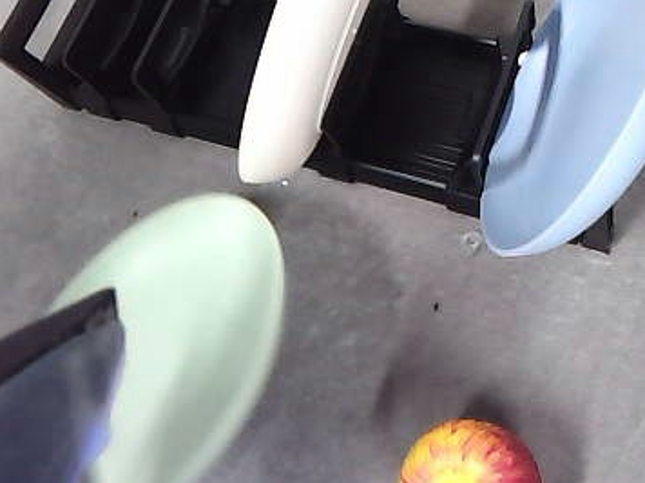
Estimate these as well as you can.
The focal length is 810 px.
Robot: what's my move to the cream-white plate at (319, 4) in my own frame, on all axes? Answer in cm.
left 4.1, up 0.4 and forward 24.7
